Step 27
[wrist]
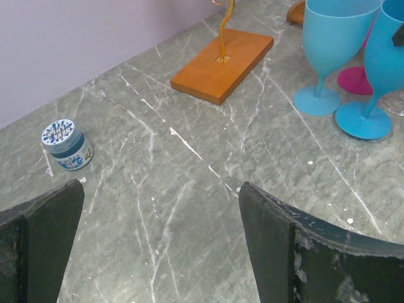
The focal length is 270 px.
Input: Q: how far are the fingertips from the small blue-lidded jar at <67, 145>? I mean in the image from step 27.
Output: 33.5 centimeters
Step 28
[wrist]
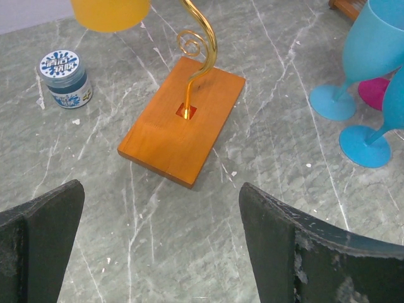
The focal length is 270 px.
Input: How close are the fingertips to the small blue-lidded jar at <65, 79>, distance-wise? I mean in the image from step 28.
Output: 31.3 centimeters
